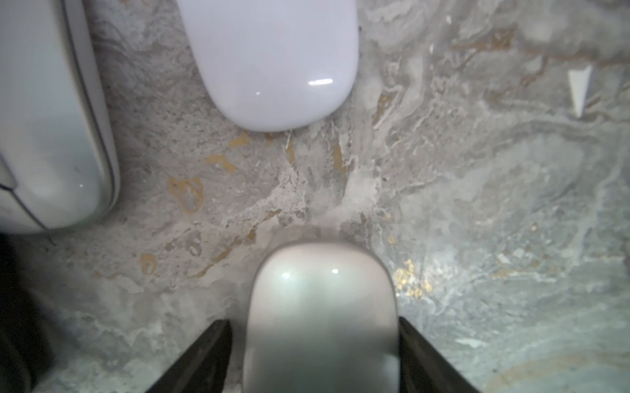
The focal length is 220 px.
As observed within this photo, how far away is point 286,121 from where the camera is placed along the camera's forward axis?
80 mm

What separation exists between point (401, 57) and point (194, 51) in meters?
0.076

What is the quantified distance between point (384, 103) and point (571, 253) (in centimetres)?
10.2

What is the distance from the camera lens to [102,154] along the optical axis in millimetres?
84

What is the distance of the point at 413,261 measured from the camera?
0.307ft

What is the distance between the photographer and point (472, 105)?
0.292ft

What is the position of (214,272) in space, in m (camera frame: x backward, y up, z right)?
(-0.091, -0.028, -0.039)

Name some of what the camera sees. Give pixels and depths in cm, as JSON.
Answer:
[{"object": "white mouse", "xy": [272, 61], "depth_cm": 7.5}, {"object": "grey mouse", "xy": [51, 136], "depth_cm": 8.3}]

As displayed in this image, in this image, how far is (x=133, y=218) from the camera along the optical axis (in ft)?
0.290

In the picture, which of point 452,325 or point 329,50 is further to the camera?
point 452,325

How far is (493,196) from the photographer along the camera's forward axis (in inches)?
3.63

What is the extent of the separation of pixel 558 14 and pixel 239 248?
154 millimetres

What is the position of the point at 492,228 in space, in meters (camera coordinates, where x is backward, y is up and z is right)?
(-0.093, -0.011, 0.077)

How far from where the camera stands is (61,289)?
0.296 ft

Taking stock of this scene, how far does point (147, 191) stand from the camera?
0.088 meters

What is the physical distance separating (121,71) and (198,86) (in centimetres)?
2.9
